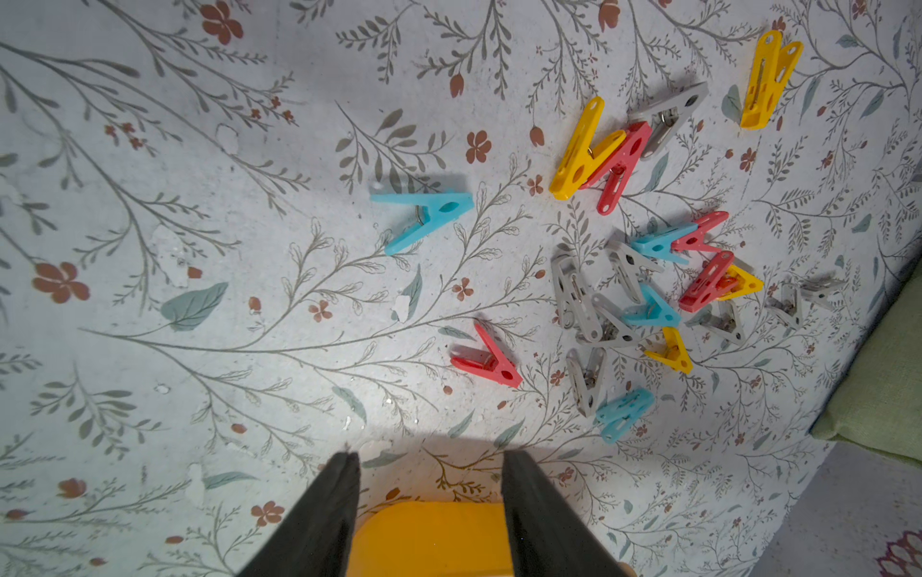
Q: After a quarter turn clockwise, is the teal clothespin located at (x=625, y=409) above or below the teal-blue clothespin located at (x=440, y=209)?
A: below
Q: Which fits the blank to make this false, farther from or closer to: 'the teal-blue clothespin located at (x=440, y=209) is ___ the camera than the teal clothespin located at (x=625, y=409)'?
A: farther from
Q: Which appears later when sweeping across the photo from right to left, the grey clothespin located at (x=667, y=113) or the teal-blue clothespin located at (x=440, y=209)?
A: the teal-blue clothespin
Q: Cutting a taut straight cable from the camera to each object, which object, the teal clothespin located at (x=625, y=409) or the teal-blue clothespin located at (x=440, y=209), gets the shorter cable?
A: the teal-blue clothespin
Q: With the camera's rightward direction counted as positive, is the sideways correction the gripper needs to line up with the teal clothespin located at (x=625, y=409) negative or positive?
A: positive
